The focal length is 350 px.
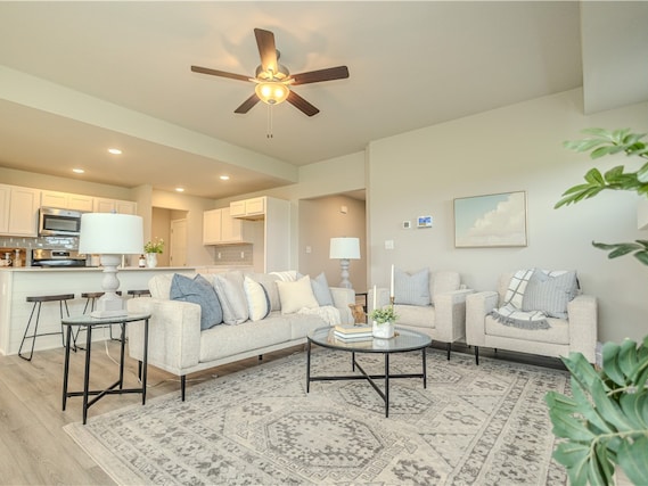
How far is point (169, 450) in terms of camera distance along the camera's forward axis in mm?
1777

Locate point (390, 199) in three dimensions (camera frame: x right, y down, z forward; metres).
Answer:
(0.94, -0.62, 5.05)

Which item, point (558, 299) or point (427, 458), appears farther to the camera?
point (558, 299)

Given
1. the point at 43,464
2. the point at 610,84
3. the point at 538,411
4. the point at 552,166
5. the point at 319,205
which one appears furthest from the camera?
the point at 319,205

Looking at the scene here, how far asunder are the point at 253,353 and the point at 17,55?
3.27 metres

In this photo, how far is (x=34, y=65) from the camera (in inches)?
121

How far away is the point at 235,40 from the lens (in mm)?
2804

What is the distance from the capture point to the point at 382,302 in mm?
4256

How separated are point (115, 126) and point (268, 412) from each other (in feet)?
11.6

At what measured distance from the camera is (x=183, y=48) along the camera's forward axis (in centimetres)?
288

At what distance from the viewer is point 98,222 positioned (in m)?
2.31

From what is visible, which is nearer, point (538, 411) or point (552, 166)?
point (538, 411)

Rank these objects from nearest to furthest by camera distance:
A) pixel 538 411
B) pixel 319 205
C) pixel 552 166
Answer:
pixel 538 411 < pixel 552 166 < pixel 319 205

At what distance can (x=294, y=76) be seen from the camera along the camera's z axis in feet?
8.98

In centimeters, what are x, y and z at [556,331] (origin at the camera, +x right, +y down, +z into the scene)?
(192, 74, 299)

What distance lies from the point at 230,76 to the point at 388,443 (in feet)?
8.88

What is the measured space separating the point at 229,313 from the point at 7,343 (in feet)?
8.74

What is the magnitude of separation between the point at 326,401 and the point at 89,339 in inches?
62.3

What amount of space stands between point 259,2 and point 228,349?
98.9 inches

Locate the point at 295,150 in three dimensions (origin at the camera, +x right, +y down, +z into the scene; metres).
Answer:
(-0.46, -1.48, 5.58)

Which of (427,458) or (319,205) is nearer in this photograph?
(427,458)

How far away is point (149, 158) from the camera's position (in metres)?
4.93

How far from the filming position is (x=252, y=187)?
6906mm
